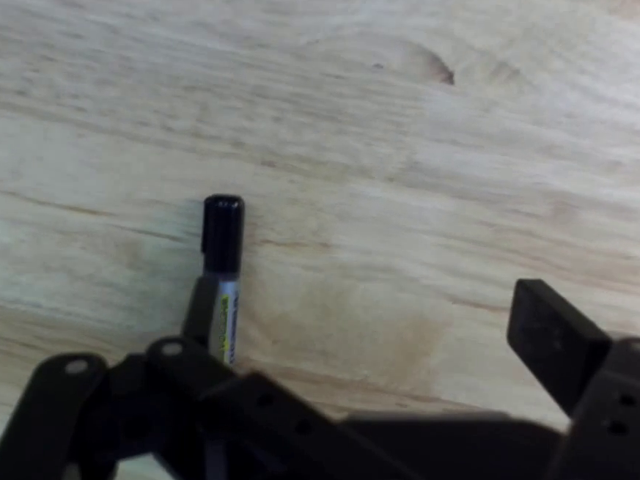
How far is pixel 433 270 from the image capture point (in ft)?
0.904

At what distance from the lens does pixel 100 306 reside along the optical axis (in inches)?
10.18

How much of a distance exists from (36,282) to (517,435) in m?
0.234

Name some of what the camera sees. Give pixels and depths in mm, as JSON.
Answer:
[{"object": "pen", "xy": [223, 235], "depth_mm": 245}]

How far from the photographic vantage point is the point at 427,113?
0.265 m

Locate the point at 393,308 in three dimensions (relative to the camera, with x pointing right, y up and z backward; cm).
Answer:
(3.6, -3.4, -27.6)

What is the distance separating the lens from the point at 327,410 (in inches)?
11.00

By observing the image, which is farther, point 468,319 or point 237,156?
point 468,319

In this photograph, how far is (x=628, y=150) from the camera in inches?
10.98

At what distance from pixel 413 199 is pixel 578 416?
18.2cm

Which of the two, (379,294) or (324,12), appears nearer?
(324,12)

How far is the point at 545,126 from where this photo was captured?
27.2 centimetres

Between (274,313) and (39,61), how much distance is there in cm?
16.4

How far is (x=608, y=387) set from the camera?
0.101 meters

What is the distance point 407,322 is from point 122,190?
6.13 inches

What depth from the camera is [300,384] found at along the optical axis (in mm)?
276

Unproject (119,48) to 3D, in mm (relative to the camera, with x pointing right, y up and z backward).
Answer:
(-94, 90, -243)

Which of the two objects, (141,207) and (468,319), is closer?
(141,207)
